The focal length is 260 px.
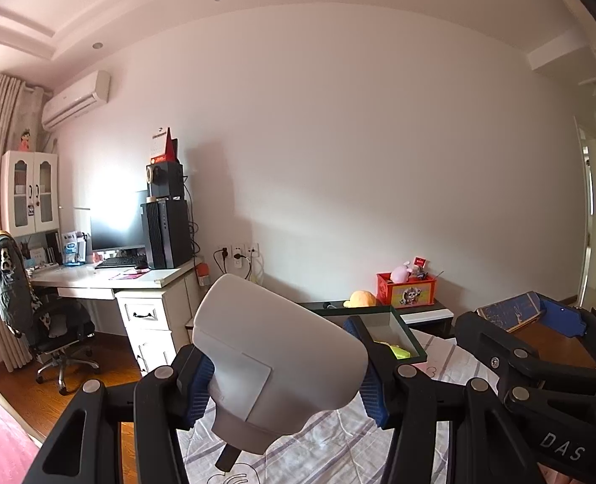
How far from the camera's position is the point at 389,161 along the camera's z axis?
1497mm

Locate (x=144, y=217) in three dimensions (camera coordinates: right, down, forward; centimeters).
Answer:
(-79.5, -13.4, 118.3)

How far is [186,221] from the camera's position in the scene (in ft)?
4.65

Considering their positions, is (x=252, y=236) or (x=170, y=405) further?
(x=252, y=236)

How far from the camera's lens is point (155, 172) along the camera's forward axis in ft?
4.00

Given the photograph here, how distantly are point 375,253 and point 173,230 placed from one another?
3.887 ft

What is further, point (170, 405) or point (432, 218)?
point (432, 218)

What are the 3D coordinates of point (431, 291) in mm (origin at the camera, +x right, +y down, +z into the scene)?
(795, 281, 1372)

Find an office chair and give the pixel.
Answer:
(22, 306)

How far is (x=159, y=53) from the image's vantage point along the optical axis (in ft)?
4.56

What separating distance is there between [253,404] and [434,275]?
1781 mm

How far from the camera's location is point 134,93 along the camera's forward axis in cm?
143.3

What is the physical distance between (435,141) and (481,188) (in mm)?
493

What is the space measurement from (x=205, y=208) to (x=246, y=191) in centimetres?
27.7

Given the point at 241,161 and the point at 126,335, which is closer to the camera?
the point at 241,161

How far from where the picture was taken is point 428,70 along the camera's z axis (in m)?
1.41

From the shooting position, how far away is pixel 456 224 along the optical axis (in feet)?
5.03

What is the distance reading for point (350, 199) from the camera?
152.3 centimetres
